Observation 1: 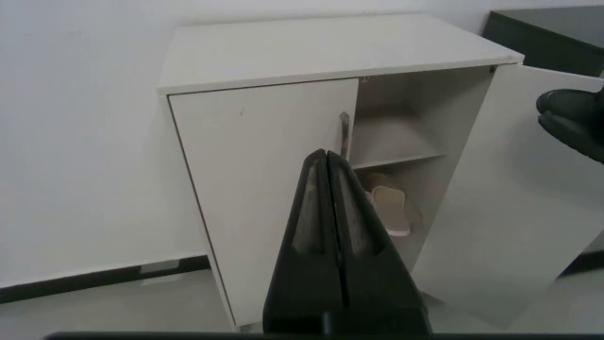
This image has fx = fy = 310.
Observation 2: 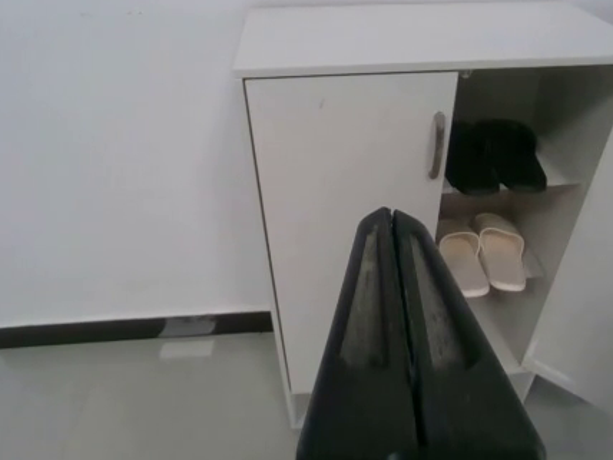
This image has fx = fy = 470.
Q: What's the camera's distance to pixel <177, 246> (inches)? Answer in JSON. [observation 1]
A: {"value_in": 38.3}
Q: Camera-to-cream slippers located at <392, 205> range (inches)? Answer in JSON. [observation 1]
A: {"value_in": 31.6}
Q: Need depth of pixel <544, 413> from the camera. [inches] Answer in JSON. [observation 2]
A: {"value_in": 40.0}
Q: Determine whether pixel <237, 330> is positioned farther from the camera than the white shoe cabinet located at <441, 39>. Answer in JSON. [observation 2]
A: {"value": true}
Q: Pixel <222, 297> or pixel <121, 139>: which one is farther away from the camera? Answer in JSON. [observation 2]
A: {"value": "pixel <222, 297>"}
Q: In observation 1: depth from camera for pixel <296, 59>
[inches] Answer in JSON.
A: {"value_in": 17.7}
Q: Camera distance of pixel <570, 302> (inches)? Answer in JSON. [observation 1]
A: {"value_in": 40.3}
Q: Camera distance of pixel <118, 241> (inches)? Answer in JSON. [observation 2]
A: {"value_in": 41.4}
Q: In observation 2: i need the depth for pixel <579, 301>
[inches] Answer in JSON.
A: {"value_in": 30.9}
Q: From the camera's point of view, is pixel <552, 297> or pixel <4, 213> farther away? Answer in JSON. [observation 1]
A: {"value": "pixel <552, 297>"}
